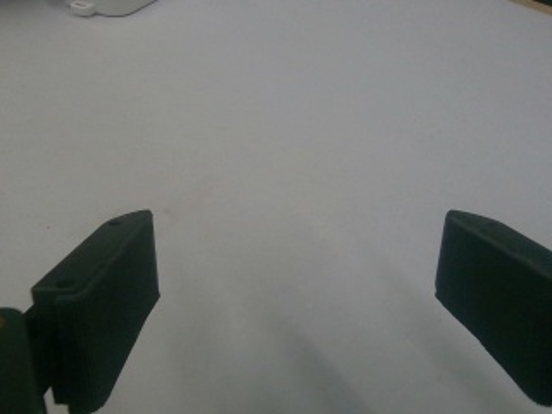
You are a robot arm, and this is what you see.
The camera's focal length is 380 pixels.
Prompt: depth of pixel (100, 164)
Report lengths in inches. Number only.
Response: 7.5

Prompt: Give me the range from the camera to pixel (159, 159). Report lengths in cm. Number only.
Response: 19.8

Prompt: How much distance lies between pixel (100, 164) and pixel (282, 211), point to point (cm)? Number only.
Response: 9.8

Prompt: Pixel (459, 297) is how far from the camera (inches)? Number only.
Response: 3.6

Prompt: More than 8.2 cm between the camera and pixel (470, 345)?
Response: Yes

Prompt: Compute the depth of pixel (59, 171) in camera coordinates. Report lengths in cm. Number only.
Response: 18.6

